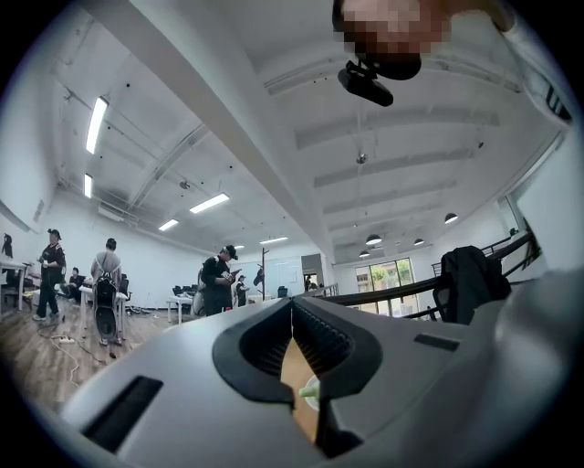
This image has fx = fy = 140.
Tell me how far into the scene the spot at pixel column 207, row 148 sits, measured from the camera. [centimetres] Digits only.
212.7
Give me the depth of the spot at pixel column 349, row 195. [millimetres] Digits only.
4071
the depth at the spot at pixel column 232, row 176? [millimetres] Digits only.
2950
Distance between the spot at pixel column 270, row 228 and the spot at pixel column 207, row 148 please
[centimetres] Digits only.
415.7
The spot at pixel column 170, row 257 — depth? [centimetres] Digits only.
448.7
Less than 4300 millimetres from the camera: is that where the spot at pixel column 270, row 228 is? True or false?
False
